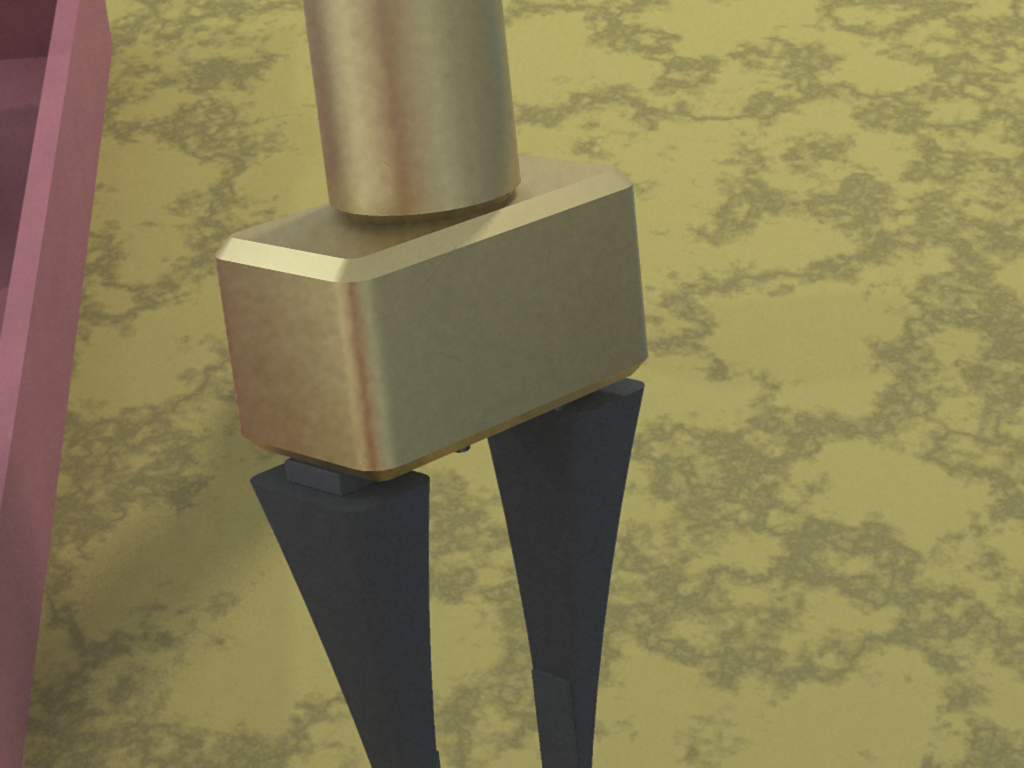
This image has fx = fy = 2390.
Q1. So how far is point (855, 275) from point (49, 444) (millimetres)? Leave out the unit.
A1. 360

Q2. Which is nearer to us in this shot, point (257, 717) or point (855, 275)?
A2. point (257, 717)

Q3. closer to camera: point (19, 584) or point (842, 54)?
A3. point (19, 584)

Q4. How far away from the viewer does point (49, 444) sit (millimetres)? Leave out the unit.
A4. 952

